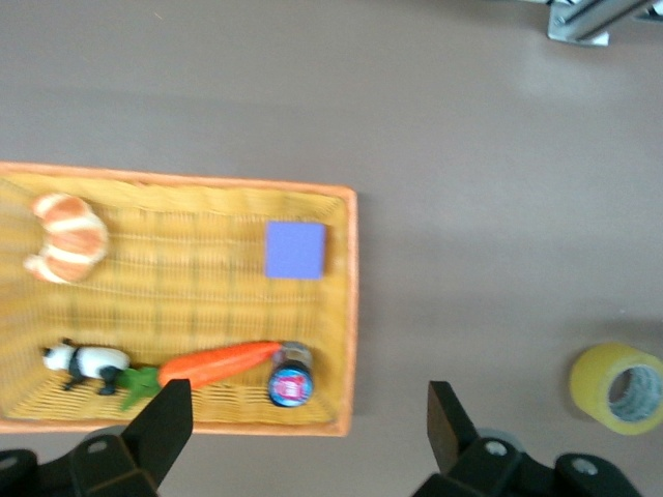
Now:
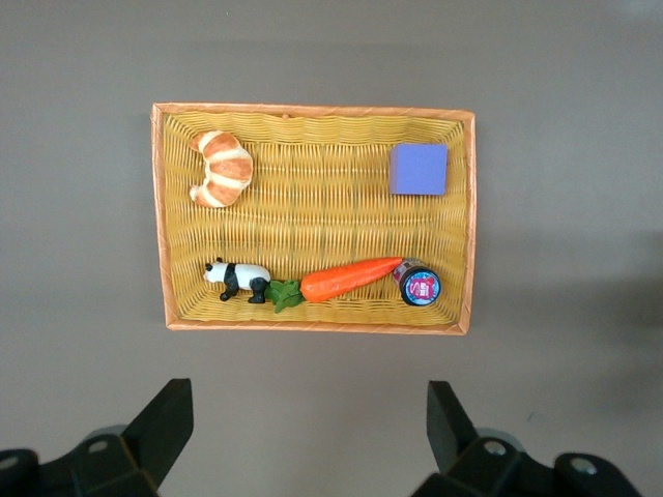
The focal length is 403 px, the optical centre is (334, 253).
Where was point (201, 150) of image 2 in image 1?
[40, 216]
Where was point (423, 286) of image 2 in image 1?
[291, 385]
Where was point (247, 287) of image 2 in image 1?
[95, 376]
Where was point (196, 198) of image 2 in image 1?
[32, 271]
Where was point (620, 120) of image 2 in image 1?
[518, 197]
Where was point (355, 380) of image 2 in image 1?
[231, 476]
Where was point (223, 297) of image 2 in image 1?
[64, 388]
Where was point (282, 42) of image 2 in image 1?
[150, 96]
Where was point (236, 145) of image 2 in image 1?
[84, 212]
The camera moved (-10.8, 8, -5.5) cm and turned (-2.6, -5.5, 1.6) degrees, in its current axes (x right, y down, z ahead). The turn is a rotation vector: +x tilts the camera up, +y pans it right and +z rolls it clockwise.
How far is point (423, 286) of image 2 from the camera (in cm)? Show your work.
Match in image 1: (291, 385)
Lens distortion: small
With the camera's turn undone = (291, 385) rotated by (2.6, 5.5, -1.6) degrees = (334, 365)
Parallax in x = 334 − 423 = -89 px
Pixels from centre = 334 − 334 = 0 px
Depth = (focal length × move right − pixels from centre × move ahead) ÷ parallax = (403 × (-10.8) − 0 × (-5.5)) ÷ (-89) = (-4352.4 − 0) ÷ (-89) = -4352.4 ÷ (-89) = 48.9 cm
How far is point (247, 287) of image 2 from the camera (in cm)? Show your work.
Match in image 1: (95, 376)
Lens distortion: small
With the camera's turn undone = (95, 376) rotated by (2.6, 5.5, -1.6) degrees = (150, 356)
Parallax in x = 150 − 247 = -97 px
Pixels from centre = 150 − 334 = -184 px
Depth = (focal length × move right − pixels from centre × move ahead) ÷ parallax = (403 × (-10.8) − (-184) × (-5.5)) ÷ (-97) = (-4352.4 − 1012) ÷ (-97) = -5364.4 ÷ (-97) = 55.3 cm
